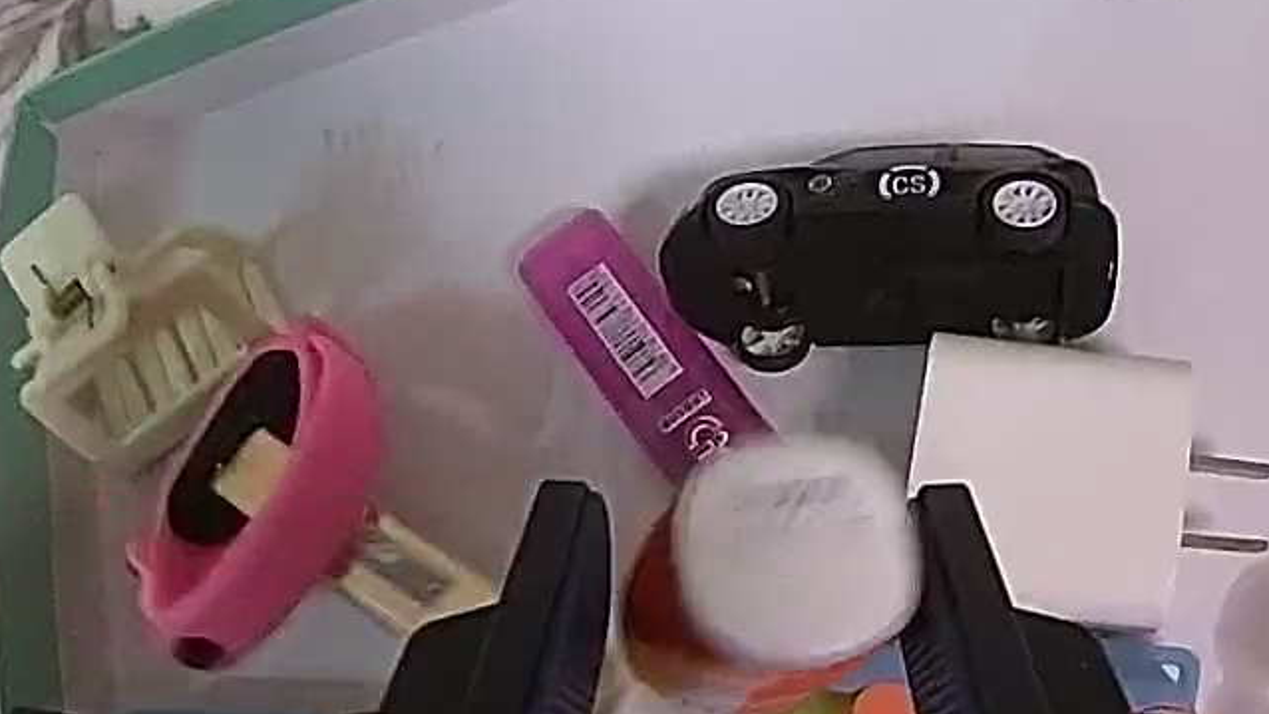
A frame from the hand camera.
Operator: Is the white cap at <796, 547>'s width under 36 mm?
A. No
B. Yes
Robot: B.
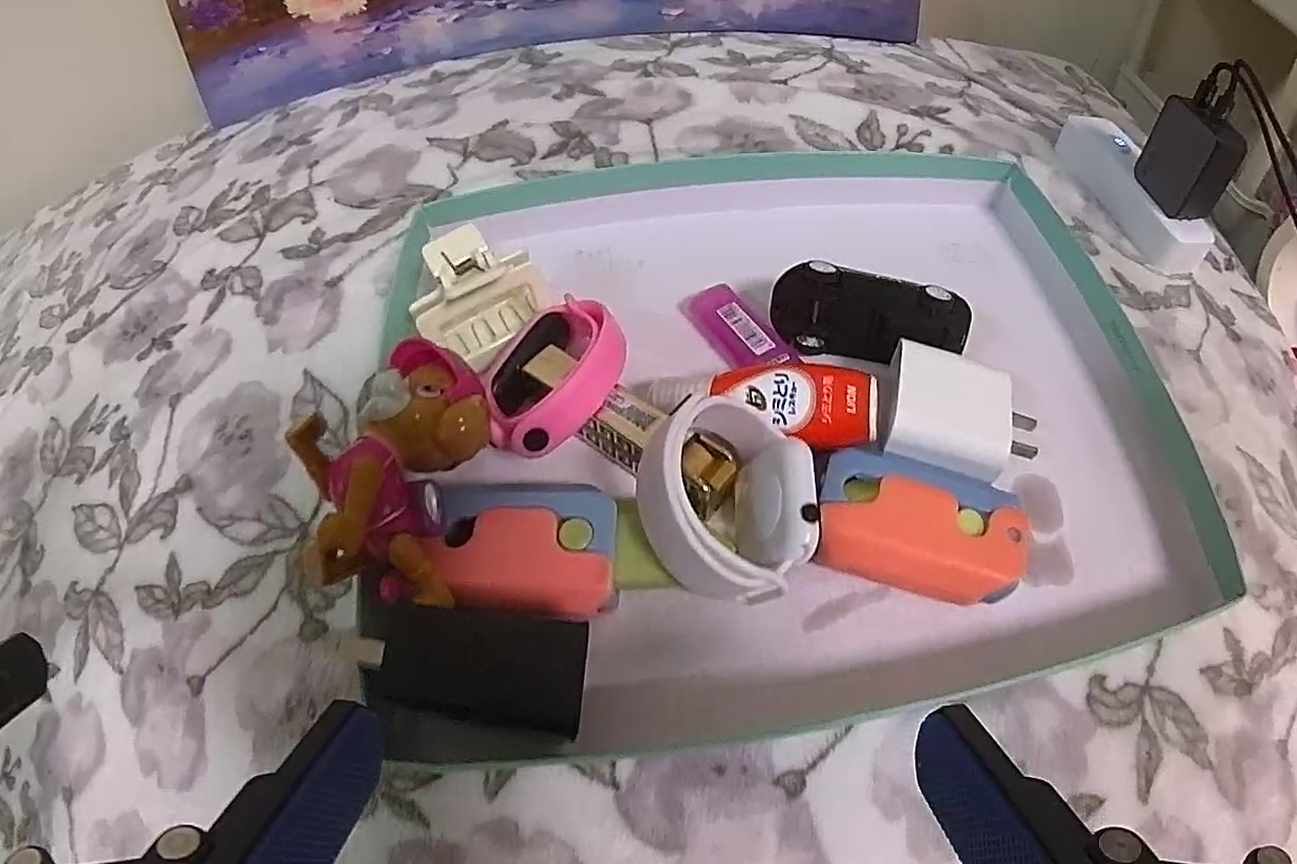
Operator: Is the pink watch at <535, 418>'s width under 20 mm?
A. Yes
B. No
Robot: B.
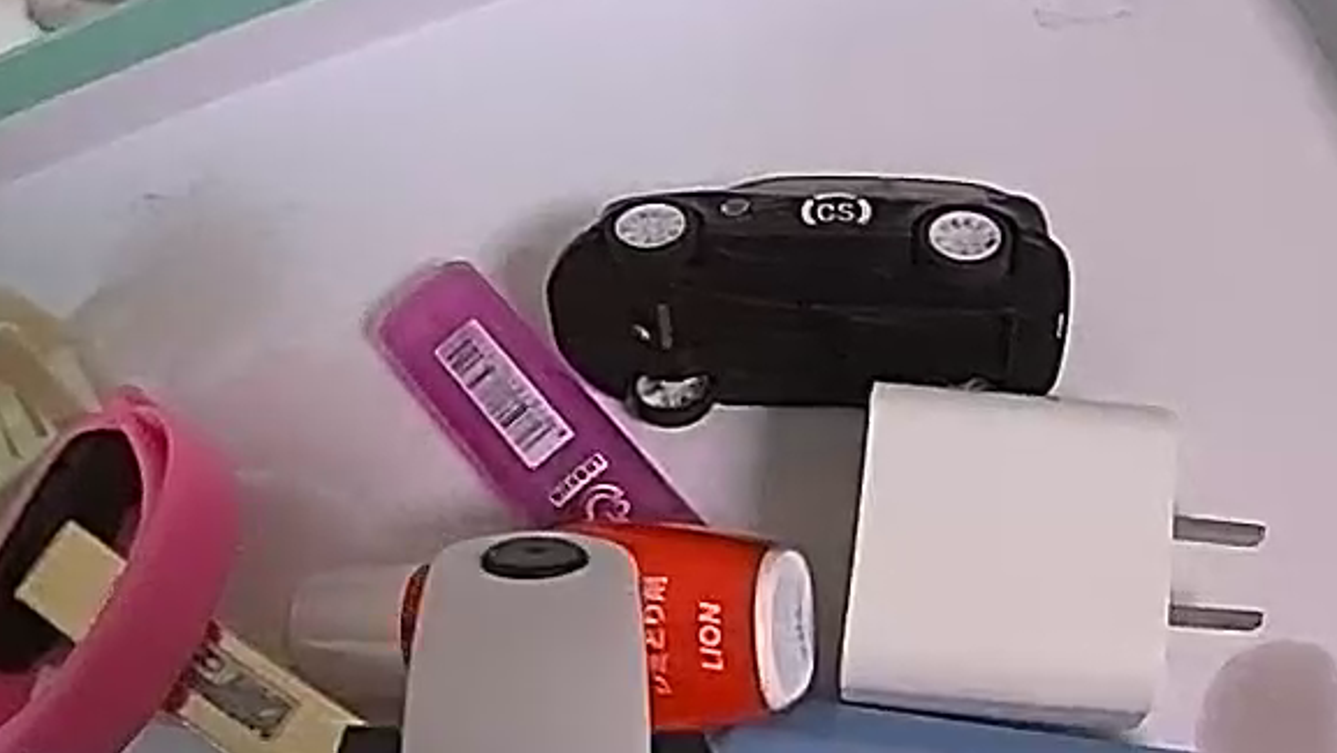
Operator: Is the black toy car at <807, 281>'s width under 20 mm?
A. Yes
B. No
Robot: B.
